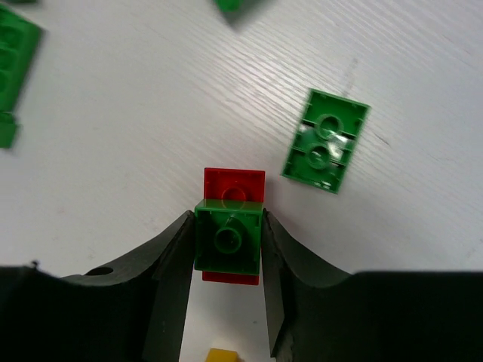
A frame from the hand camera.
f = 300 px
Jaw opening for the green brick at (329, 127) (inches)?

1.2

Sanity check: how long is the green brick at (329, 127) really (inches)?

1.9

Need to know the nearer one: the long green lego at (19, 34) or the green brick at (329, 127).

green brick

